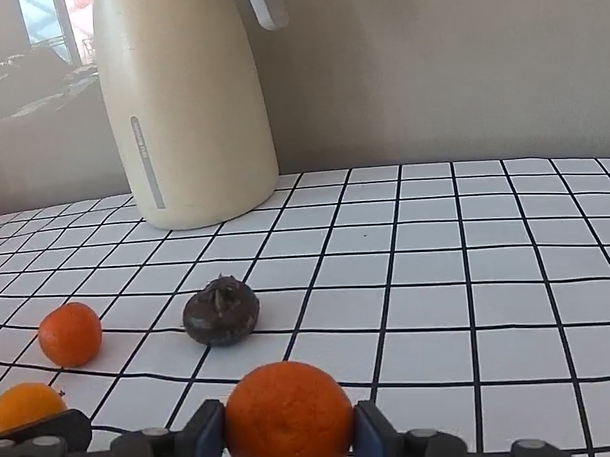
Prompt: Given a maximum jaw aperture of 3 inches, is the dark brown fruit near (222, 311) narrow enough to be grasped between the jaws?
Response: yes

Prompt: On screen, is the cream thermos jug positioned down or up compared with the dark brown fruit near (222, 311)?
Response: up

